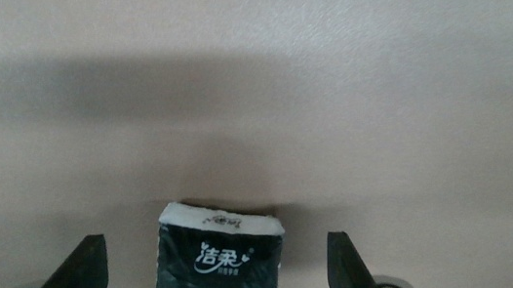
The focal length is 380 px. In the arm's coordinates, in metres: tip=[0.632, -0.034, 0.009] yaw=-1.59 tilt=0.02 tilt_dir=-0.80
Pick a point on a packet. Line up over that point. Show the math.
Packet: pixel (212, 283)
Spot straight below the gripper: (217, 240)
Gap right in the picture ~ -0.003 m
Gap up in the picture ~ -0.014 m
Picture right, in the arm's axes = (cos(yaw), sin(yaw)) = (cos(-1.59), sin(-1.59)) = (-0.019, -1.000)
Picture up, in the arm's axes = (-sin(yaw), cos(yaw)) = (1.000, -0.019)
Move = gap right * picture right + gap up * picture up = -0.003 * (-0.019, -1.000) + (-0.014) * (1.000, -0.019) = (-0.014, 0.003) m
New position = tip + move = (0.632, -0.034) + (-0.014, 0.003) = (0.618, -0.031) m
Distance to move = sqrt((-0.014)**2 + 0.003**2) = 0.014 m
Lined up already (within 0.02 m)? 0.014 < 0.02, so yes
